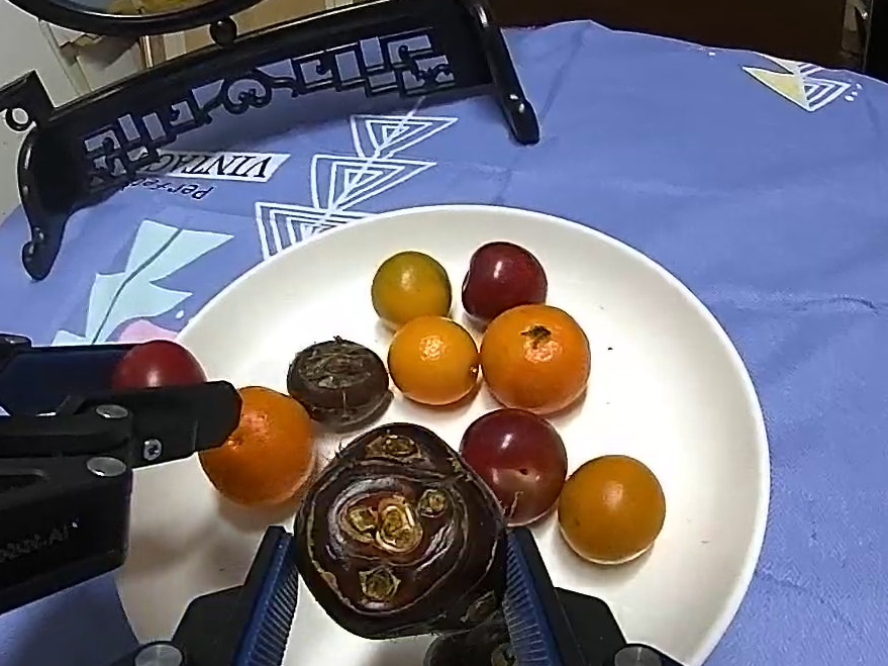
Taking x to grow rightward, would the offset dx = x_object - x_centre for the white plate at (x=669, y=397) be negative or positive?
positive
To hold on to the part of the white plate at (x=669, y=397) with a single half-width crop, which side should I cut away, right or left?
left
